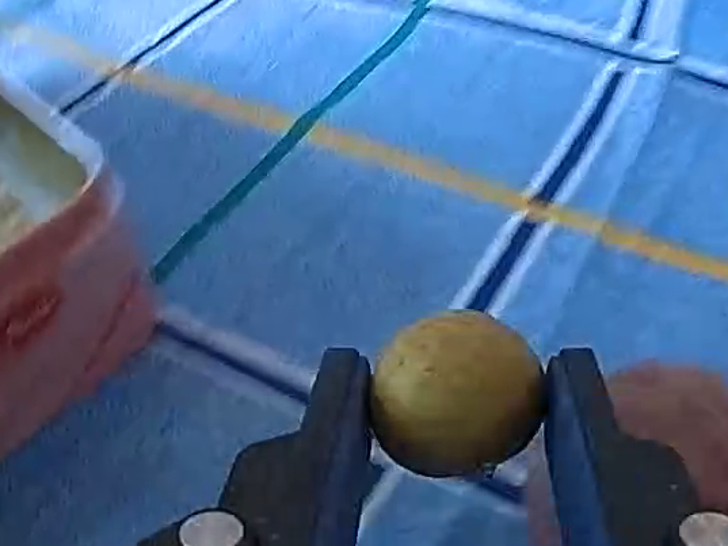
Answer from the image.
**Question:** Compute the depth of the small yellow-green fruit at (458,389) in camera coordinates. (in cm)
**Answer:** 10.8

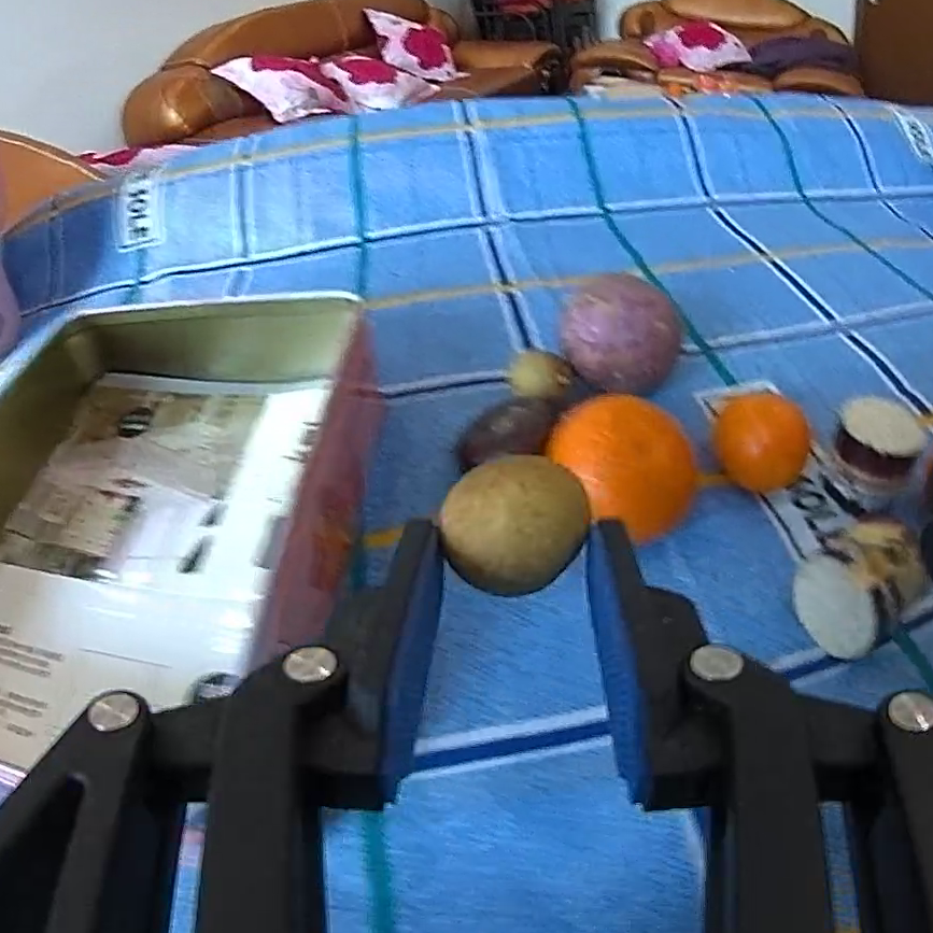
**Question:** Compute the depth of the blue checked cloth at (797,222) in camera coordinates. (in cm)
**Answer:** 41.1

